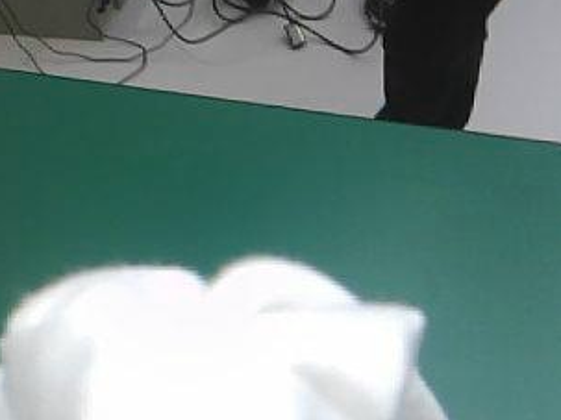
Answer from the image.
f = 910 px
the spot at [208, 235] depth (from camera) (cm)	61.0
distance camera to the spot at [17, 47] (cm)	221.4
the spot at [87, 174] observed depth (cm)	66.1
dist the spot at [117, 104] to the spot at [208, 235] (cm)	16.7
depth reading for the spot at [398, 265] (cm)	58.0
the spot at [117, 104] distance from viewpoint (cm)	71.5
